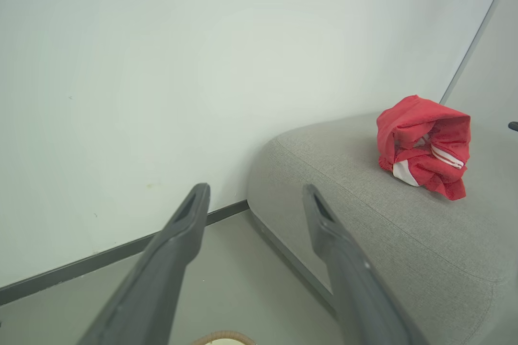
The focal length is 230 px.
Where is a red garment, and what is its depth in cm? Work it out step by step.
Position in the image: (424, 128)
Edges: (411, 184), (441, 105)
Size in the image = √((441 − 411)² + (184 − 105)²) = 85 px
Real size ≈ 15.3 cm
Depth = focal length × real size ÷ size in the image = 230 × 15.3 ÷ 85 = 41.4 cm
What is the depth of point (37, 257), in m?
0.465
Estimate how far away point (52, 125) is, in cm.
36.2
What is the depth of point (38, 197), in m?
0.406
